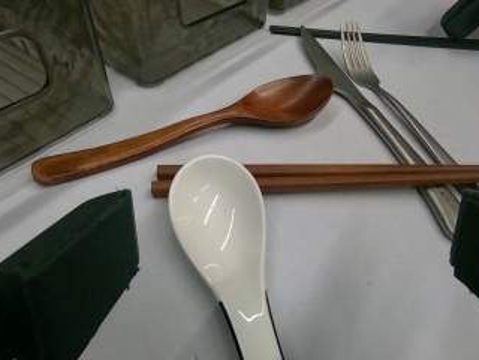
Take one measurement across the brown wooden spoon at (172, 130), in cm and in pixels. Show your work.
Physical size ≈ 17.9 cm
Opposite edges: (31, 165), (331, 91)
Apparent size = √((331 - 31)² + (165 - 91)²) = 309 px
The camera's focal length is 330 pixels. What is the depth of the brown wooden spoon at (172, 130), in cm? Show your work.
Depth = focal length · physical size / apparent size = 330 · 17.9 / 309 = 19.1 cm
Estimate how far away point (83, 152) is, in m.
0.172
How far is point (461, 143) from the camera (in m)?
0.227
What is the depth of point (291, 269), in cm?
14.9
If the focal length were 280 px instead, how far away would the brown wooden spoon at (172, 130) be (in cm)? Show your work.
Depth = focal length · physical size / apparent size = 280 · 17.9 / 309 = 16.2 cm
